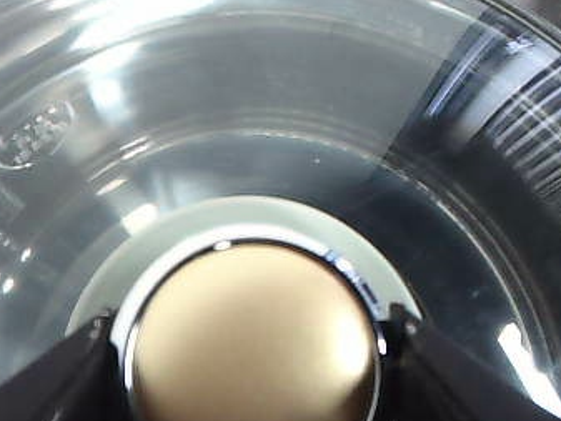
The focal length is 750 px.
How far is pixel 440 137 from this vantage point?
0.20m

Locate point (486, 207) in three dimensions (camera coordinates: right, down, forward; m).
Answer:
(0.054, -0.001, 0.202)

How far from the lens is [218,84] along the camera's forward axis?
20.3 cm

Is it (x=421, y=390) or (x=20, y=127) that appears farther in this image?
(x=20, y=127)

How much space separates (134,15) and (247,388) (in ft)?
0.37

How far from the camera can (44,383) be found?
10.4 centimetres

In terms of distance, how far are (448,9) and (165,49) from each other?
7.4 cm

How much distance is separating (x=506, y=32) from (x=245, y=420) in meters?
0.13

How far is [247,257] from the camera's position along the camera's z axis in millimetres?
123

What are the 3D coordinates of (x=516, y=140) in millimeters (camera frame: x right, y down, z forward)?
(60, -18, 196)

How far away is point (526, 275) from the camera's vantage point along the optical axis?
7.82 inches

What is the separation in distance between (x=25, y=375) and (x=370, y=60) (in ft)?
0.43

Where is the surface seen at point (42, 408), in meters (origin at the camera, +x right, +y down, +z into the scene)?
(-0.031, 0.026, 0.099)

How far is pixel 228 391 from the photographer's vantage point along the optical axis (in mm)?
116

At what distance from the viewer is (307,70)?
204 millimetres

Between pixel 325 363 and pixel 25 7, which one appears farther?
pixel 25 7

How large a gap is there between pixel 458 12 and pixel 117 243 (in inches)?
4.23

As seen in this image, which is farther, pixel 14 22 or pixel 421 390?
pixel 14 22

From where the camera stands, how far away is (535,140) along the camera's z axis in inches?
7.64

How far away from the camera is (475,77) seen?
0.20 metres
